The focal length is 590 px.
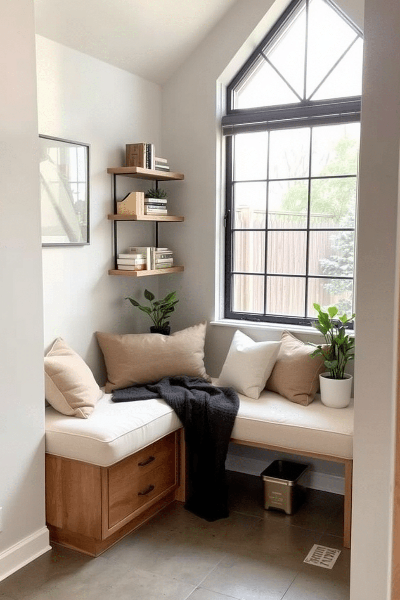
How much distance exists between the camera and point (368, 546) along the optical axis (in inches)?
73.9

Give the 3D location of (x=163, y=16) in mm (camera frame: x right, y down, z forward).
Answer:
(-210, -1641, 3421)

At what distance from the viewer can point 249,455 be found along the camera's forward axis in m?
3.81

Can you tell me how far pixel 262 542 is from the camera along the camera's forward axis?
294 centimetres

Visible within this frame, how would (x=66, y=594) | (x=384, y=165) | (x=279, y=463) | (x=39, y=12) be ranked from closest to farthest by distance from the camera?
1. (x=384, y=165)
2. (x=66, y=594)
3. (x=39, y=12)
4. (x=279, y=463)

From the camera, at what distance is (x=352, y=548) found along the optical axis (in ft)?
6.25

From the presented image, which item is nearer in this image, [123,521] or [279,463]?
[123,521]

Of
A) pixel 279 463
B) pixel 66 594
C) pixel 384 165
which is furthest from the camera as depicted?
pixel 279 463

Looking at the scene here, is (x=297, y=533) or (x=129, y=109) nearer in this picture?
(x=297, y=533)

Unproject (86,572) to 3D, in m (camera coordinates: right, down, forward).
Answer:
(-0.51, 1.22, 2.65)

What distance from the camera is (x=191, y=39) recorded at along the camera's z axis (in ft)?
12.2

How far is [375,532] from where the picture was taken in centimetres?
187

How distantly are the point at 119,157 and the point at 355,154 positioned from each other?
1444 mm

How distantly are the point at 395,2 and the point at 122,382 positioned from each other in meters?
2.44

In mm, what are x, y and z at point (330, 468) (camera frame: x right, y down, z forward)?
(781, 1012, 3539)

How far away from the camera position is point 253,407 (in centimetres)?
328

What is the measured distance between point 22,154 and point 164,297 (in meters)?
1.79

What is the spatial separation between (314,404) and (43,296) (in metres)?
1.62

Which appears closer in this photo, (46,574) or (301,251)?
(46,574)

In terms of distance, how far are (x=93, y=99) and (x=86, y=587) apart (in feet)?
8.46

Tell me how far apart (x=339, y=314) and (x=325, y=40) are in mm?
1666

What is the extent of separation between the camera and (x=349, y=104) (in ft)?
11.3

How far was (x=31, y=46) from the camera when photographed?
2.58m
